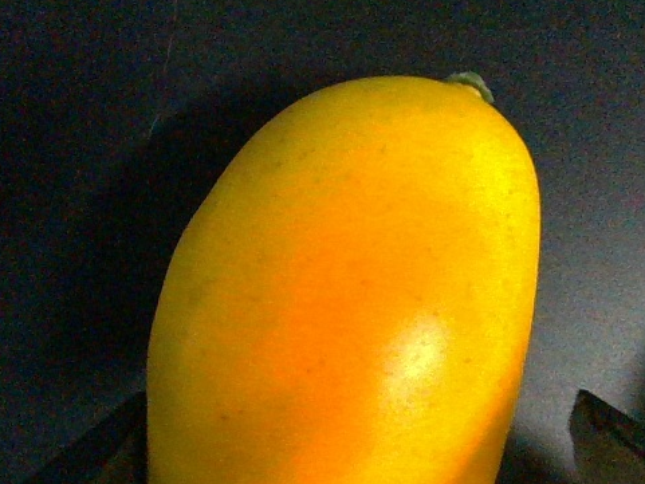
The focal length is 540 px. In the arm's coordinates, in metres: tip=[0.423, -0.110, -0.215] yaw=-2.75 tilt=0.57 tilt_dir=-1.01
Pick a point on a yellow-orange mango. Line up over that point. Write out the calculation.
Yellow-orange mango: at (347, 266)
Spot straight below the gripper: (349, 406)
Error right in the picture ≈ 0.000 m
Error up in the picture ≈ 0.024 m
Picture right, in the arm's axes = (cos(yaw), sin(yaw)) = (cos(-2.75), sin(-2.75)) = (-0.924, -0.382)
Picture up, in the arm's axes = (-sin(yaw), cos(yaw)) = (0.382, -0.924)
Move = error right × picture right + error up × picture up = 0.000 × (-0.924, -0.382) + 0.024 × (0.382, -0.924) = (0.009, -0.022) m
New position = tip + move = (0.423, -0.110) + (0.009, -0.022) = (0.432, -0.132) m
Distance to move = √(0.009² + (-0.022)²) = 0.024 m
Already lined up (within 0.02 m)? 0.024 ≥ 0.02, so no
